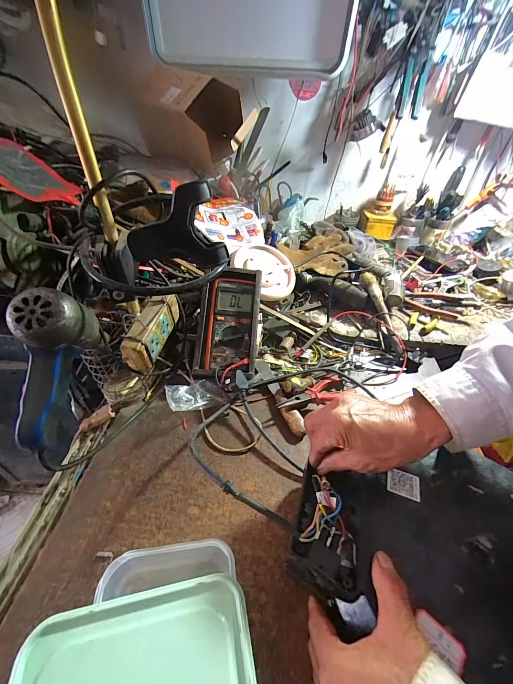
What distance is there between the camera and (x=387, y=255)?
806 mm

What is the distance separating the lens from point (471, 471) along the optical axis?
33.1cm

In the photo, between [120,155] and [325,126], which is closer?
[120,155]

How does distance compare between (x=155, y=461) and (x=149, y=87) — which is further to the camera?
(x=149, y=87)

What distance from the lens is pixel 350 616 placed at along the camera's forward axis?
0.823 feet

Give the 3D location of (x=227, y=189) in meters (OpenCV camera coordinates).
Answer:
(-0.075, -0.393, 0.732)

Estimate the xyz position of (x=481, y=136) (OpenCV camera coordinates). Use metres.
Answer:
(0.607, -0.554, 0.764)

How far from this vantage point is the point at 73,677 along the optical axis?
0.708ft

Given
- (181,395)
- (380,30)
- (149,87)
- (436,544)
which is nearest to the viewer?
(436,544)

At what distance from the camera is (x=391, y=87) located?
0.71 m

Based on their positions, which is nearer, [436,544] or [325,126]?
[436,544]

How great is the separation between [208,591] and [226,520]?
97mm

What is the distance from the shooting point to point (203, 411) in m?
0.45

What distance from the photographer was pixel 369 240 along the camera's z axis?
81.0 cm

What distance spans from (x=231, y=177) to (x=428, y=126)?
0.56m

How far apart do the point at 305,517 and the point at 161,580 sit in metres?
0.17

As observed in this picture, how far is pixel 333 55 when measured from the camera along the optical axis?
0.72m

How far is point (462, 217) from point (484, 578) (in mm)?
964

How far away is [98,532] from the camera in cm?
33.5

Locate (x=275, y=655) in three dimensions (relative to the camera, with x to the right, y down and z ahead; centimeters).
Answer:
(1.8, 30.1, 27.2)

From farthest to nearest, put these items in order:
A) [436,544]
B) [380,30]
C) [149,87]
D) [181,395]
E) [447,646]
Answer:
[149,87], [380,30], [181,395], [436,544], [447,646]

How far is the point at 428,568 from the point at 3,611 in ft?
1.39

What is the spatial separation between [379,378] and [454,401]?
0.962 ft
